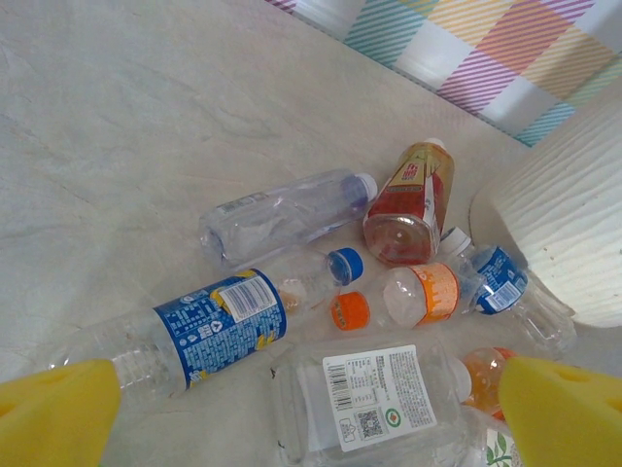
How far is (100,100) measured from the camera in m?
0.349

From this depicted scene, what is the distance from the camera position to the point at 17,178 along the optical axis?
0.287 m

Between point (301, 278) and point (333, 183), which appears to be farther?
point (333, 183)

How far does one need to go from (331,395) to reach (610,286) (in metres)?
0.299

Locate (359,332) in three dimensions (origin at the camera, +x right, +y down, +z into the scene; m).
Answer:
(0.046, 0.083, 0.326)

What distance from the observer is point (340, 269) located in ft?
1.049

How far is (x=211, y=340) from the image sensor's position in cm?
23.5

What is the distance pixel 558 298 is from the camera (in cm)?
40.5

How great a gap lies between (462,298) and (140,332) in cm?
27.8

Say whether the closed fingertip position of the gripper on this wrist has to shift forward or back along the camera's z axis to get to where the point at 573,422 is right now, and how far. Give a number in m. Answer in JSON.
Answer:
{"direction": "back", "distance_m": 0.024}

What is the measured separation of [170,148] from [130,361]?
0.207 metres

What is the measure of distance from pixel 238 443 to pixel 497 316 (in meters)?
0.300

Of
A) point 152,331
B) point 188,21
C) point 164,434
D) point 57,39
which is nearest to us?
point 152,331

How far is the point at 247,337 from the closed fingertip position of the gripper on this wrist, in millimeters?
165

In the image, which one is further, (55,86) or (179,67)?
(179,67)

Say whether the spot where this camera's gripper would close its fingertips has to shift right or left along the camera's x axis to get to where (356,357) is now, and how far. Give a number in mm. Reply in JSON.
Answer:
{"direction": "right", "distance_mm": 36}

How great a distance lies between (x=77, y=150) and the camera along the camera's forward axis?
0.317 m

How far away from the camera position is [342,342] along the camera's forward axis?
0.910 feet

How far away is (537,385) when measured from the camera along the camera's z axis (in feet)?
0.260

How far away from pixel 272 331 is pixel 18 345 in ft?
0.530

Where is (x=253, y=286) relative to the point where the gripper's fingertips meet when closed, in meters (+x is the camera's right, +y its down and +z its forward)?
(-0.037, 0.000, 0.170)

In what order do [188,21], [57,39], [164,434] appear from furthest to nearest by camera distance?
[188,21] → [57,39] → [164,434]

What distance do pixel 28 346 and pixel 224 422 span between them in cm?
13.8

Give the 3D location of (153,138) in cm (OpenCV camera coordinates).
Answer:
(-14.2, -8.9, 35.3)

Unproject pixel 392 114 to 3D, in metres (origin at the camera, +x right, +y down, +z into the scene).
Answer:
(0.121, -0.168, 0.531)

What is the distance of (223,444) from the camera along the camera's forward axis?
261 millimetres

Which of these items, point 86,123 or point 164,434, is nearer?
point 164,434
